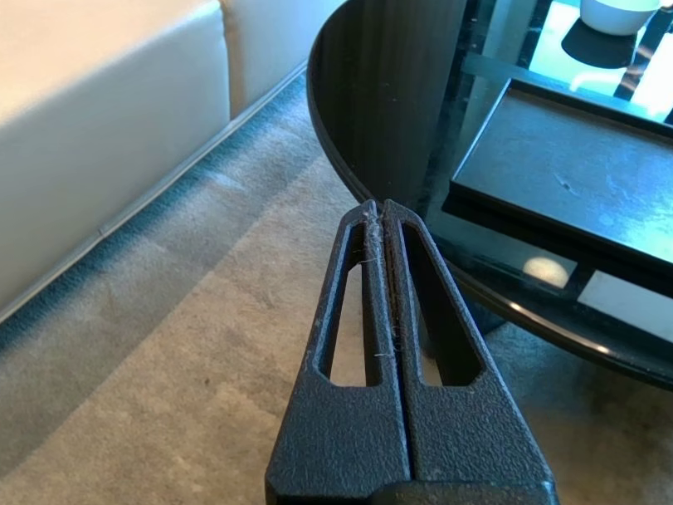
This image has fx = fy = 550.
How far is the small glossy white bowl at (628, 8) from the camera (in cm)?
78.8
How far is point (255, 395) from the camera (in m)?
0.877
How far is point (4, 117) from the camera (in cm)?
66.5
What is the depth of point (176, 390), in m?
0.874
